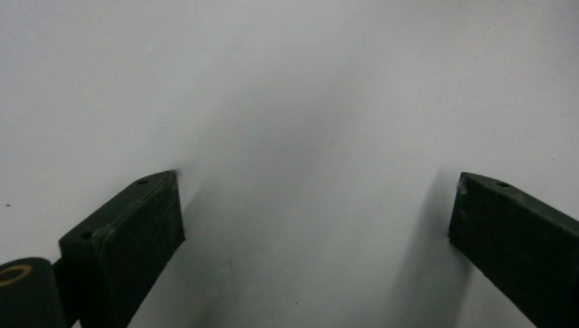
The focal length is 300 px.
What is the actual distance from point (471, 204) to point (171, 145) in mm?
98

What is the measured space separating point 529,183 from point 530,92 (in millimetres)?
38

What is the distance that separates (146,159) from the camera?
0.106 metres

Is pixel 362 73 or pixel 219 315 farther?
pixel 362 73

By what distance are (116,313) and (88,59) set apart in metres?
0.106

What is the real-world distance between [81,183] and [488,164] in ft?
0.474

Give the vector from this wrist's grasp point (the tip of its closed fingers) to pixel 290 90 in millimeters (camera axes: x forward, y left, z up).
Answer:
(2, 9, 36)

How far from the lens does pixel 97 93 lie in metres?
0.115

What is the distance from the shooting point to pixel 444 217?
100mm

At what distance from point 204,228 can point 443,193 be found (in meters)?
0.082

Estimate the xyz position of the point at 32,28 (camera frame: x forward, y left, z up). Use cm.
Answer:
(12.5, 10.9, 5.8)

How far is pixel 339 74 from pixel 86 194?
10.2 centimetres

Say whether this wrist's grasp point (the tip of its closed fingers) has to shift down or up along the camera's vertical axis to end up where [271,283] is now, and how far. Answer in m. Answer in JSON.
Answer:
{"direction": "down", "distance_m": 0.030}

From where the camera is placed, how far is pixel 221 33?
0.124 m

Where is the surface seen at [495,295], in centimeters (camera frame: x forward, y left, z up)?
(9.2, -6.4, -4.1)

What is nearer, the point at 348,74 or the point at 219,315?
the point at 219,315

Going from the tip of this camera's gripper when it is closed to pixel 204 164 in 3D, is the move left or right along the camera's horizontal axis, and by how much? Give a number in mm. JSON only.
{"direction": "left", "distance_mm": 40}

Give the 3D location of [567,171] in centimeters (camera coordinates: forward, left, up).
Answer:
(10.5, -9.9, -0.3)

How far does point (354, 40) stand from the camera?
123 millimetres

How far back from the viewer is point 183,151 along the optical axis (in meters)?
0.107

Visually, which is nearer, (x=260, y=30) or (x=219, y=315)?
(x=219, y=315)

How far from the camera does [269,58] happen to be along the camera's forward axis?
0.120m

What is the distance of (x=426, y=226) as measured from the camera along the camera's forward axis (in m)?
0.099

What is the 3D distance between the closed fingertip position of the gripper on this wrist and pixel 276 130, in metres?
0.025

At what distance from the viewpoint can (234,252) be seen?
0.096 meters
